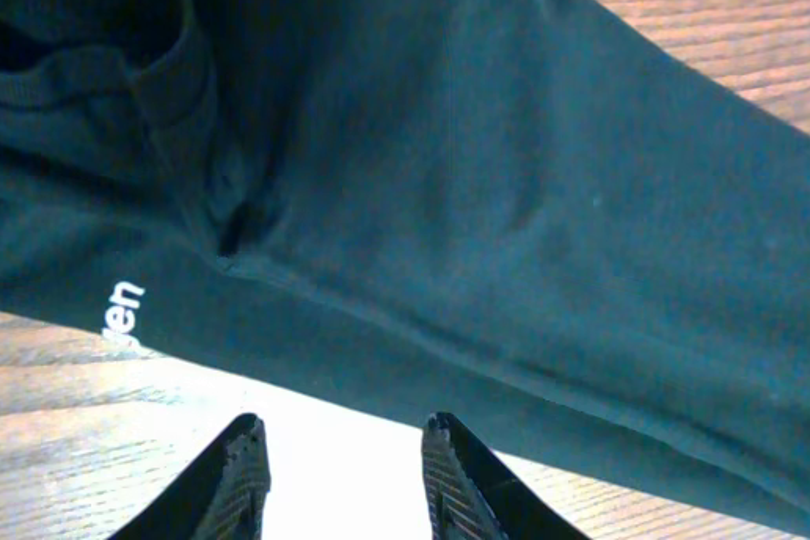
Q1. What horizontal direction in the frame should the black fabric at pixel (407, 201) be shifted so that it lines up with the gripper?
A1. left

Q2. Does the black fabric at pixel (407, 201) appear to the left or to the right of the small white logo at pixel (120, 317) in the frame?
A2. right

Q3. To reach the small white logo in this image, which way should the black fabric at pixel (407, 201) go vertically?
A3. down

